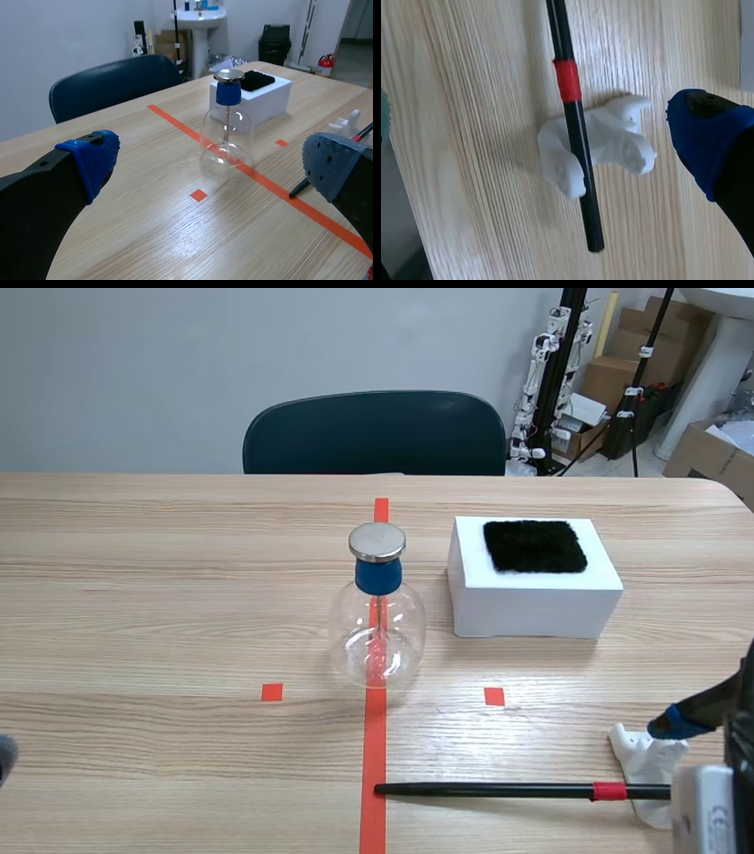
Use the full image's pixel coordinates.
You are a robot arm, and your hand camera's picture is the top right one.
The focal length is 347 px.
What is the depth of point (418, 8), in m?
0.198
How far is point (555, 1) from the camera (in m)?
0.203
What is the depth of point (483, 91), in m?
0.220
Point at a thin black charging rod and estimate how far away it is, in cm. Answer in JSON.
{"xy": [556, 22], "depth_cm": 20.5}
